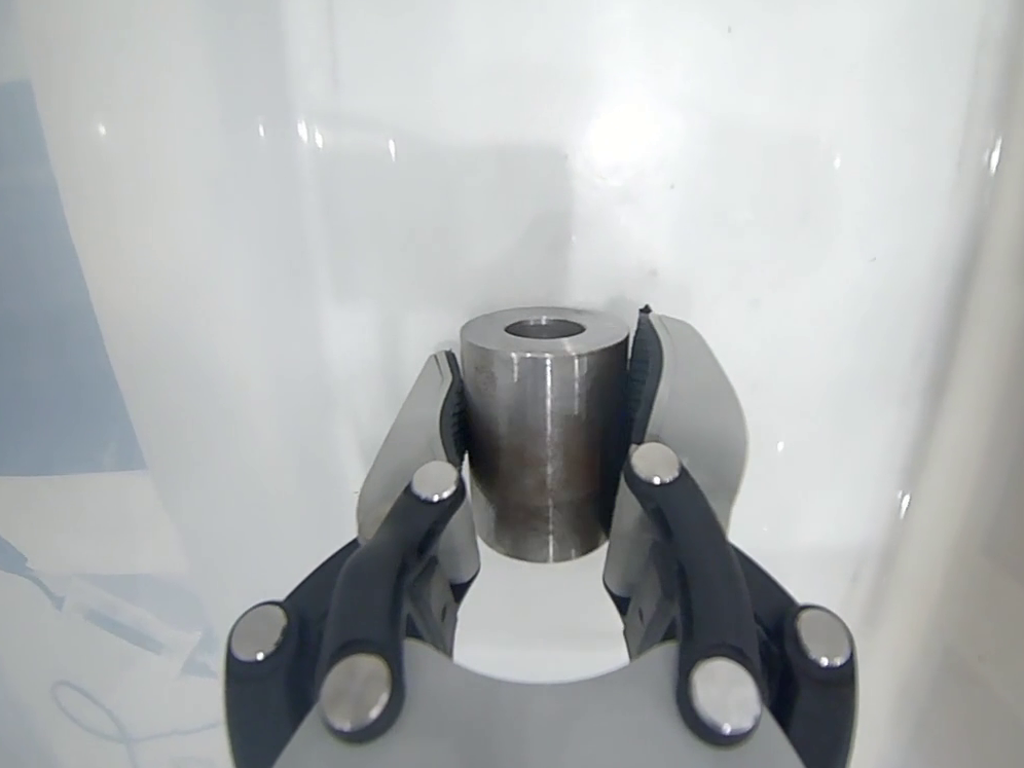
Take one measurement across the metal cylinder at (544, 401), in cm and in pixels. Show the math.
True size ≈ 5.9 cm
Opposite edges: (544, 307), (544, 561)
Apparent size = 561 − 307 = 254 px
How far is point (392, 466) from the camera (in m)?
0.095
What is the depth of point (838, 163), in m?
0.118
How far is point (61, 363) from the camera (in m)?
0.139
